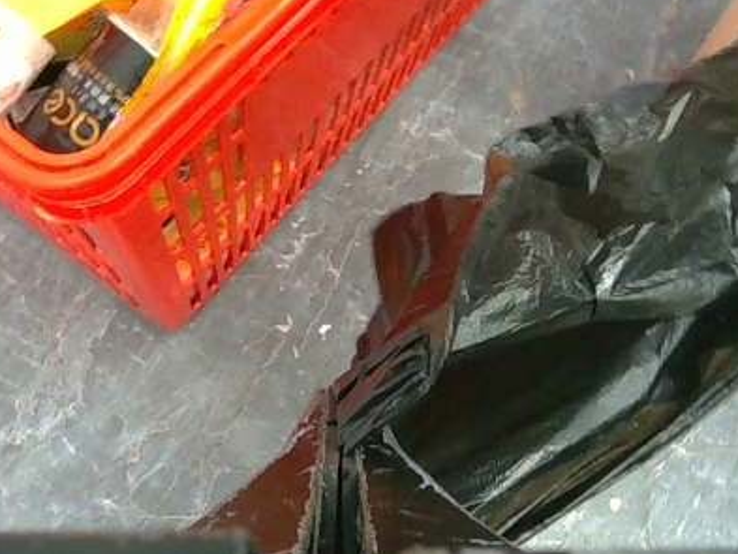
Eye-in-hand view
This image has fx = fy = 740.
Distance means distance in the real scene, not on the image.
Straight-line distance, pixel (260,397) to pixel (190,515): 3.1 inches.
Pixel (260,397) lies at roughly 17.2 inches from the camera.
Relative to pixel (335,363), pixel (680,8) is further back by 6.1 inches.
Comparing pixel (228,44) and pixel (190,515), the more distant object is pixel (190,515).
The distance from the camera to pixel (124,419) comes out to 16.7 inches.
